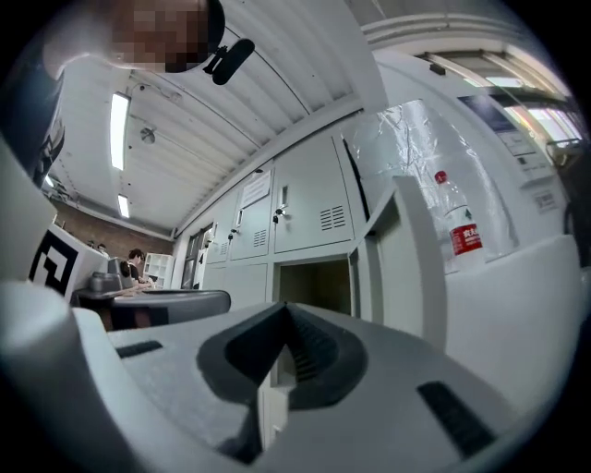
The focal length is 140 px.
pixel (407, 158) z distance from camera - 0.335 m.
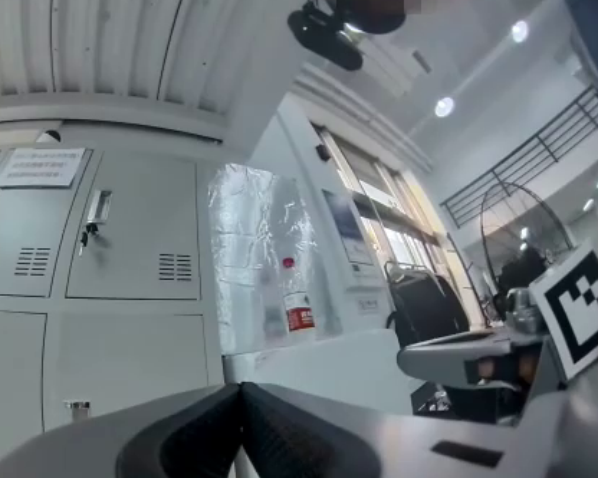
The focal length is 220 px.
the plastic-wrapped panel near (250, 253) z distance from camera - 0.618 m.
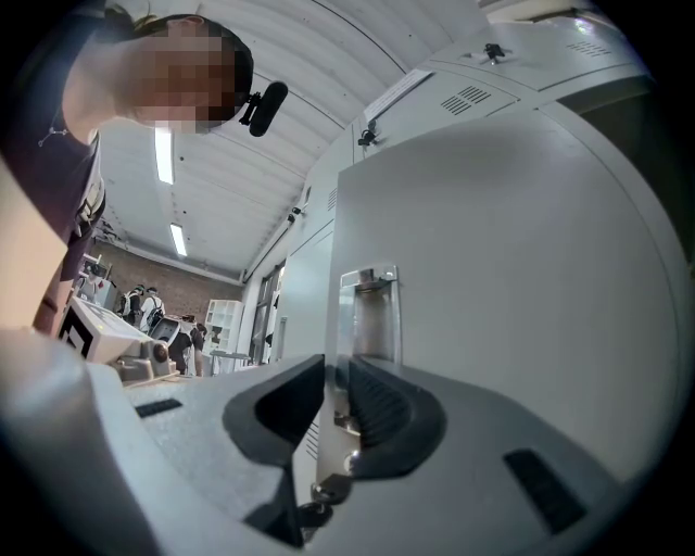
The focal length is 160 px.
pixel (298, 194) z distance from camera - 1.964 m.
